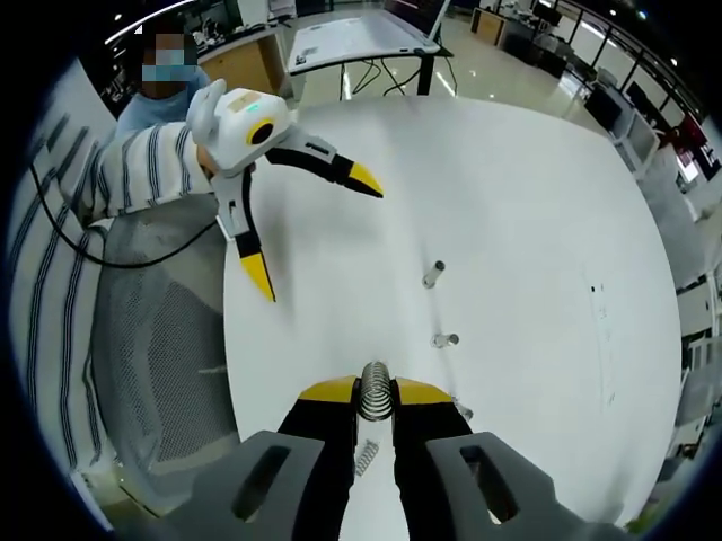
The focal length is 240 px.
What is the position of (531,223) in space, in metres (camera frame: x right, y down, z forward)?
(0.259, -0.082, 0.315)

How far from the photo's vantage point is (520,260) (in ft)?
0.971

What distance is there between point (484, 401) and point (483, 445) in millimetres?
247

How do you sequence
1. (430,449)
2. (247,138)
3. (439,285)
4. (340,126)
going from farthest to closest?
1. (340,126)
2. (439,285)
3. (247,138)
4. (430,449)

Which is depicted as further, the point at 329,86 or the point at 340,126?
the point at 329,86

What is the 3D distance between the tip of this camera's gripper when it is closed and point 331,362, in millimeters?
151

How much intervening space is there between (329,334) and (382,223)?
0.521 ft

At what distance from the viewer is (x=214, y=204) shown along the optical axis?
314mm

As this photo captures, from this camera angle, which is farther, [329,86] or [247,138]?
[329,86]

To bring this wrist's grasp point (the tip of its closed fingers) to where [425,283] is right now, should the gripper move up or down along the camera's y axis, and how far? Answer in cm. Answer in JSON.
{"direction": "up", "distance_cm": 5.1}

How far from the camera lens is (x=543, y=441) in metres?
0.212

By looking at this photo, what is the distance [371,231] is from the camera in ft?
1.024

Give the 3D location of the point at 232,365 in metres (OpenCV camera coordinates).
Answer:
(-0.181, 0.120, 0.260)

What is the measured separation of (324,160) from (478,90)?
7.830 ft

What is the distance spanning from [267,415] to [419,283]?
0.255 m

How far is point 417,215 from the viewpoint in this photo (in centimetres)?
31.9

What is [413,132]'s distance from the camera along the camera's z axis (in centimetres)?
37.5

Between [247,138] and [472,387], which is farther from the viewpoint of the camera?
[472,387]

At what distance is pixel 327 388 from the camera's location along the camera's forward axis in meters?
0.095

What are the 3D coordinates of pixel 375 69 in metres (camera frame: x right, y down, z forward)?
(0.037, -1.813, 1.522)

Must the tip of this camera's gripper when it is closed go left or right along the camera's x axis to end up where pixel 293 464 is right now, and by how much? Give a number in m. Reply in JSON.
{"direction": "left", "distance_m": 0.023}

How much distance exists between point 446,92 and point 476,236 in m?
2.068

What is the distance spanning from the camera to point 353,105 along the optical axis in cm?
40.7

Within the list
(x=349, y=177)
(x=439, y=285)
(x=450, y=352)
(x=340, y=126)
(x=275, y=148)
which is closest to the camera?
(x=275, y=148)

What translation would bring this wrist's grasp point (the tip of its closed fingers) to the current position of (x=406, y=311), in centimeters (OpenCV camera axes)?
(3.9, -1.8, 15.4)

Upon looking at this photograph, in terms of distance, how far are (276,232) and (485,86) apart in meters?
2.605

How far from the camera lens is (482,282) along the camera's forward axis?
0.288m
